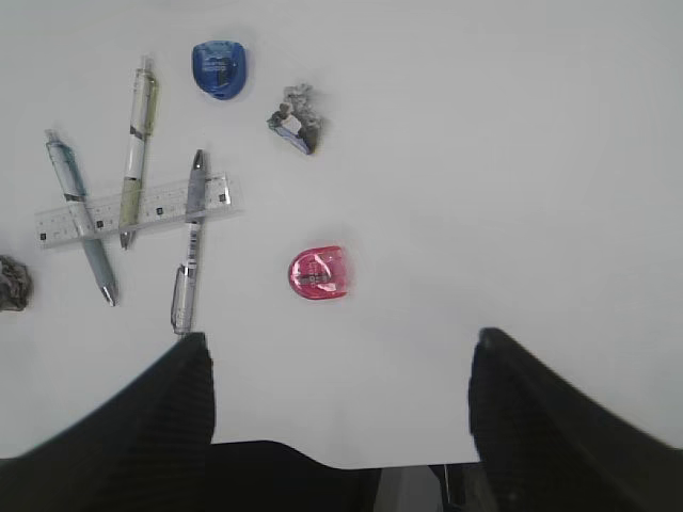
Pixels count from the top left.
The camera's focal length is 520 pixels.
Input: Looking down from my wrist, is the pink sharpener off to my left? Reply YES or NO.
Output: YES.
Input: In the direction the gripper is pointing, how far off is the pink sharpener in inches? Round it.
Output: Approximately 9 in.
